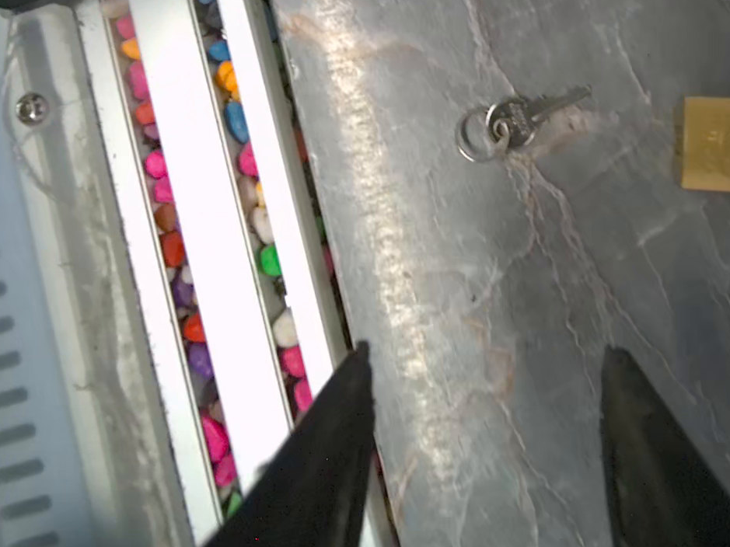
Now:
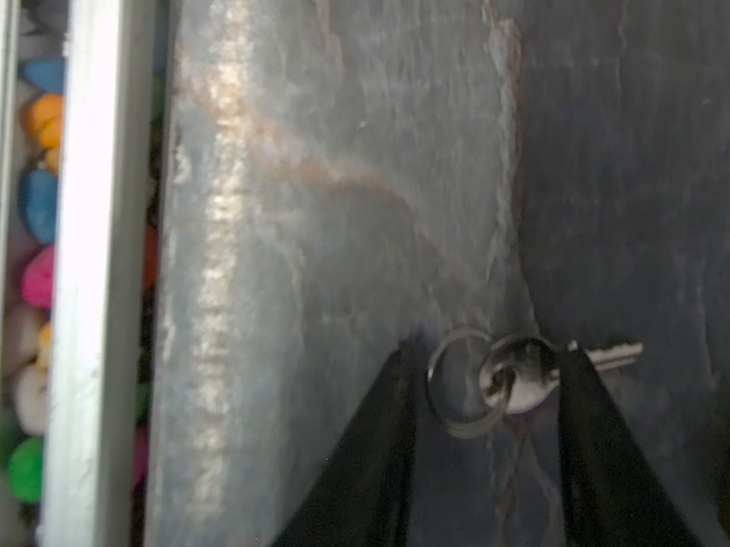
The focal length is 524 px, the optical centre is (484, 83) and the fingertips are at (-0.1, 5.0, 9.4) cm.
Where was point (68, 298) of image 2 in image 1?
[263, 162]
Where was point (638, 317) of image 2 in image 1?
[582, 72]
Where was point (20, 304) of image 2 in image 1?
[243, 176]
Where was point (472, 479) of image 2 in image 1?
[505, 198]
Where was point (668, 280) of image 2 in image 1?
[596, 43]
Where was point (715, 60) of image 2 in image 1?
out of view
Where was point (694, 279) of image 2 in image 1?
[613, 37]
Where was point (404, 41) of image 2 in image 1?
out of view
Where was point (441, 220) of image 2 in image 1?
[441, 52]
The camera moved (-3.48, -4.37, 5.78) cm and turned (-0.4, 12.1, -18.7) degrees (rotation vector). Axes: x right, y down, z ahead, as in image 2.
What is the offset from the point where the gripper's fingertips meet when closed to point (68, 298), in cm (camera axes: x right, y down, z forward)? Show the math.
Same point in image 1: (263, 162)
Lens distortion: small
Without the rotation = (263, 162) rotated by (0.4, -12.1, 18.7) degrees = (104, 64)
Parallax in y = 64 - 298 = -234 px
Pixels from centre = 64 - 83 = -19 px
Depth = (focal length * move down - pixels from centre * move ahead) / parallax = (524 * (-4.37) - (-19) * 5.78) / (-234) = (-2289.88 - (-109.82)) / (-234) = -2180.06 / (-234) = 9.3 cm
Right of the camera ≈ -7.4 cm
Down from the camera ≈ 3.6 cm
From the fingertips = (right, down, depth) - fingertips = (-7.4, 3.6, 9.3) - (-0.1, 5.0, 9.4) = (-7.3, -1.4, -0.1) cm
Between the fingers? no
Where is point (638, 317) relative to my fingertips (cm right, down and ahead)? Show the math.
Same point in image 1: (582, 72)
Lens distortion: small
Without the rotation = (582, 72) rotated by (0.4, -12.1, 18.7) degrees = (471, 82)
Parallax in y = 82 - 317 = -235 px
Pixels from centre = 82 - 83 = -1 px
Depth = (focal length * move down - pixels from centre * move ahead) / parallax = (524 * (-4.37) - (-1) * 5.78) / (-235) = (-2289.88 - (-5.78)) / (-235) = -2284.1 / (-235) = 9.7 cm
Right of the camera ≈ 2.9 cm
Down from the camera ≈ 4.1 cm
From the fingertips = (right, down, depth) - fingertips = (2.9, 4.1, 9.7) - (-0.1, 5.0, 9.4) = (3.0, -0.9, 0.3) cm
Between the fingers? maybe
